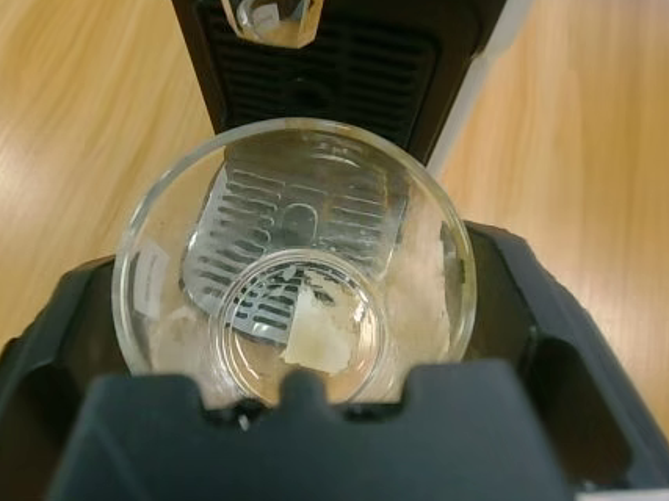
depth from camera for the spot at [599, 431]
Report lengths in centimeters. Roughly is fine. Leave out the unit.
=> 7
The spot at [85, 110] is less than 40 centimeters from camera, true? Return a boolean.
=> True
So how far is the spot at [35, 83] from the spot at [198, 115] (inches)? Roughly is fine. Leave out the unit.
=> 4
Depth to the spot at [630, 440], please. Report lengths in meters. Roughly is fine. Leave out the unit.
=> 0.06
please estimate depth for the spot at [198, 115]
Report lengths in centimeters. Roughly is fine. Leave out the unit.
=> 25
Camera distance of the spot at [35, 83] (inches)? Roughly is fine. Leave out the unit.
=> 10
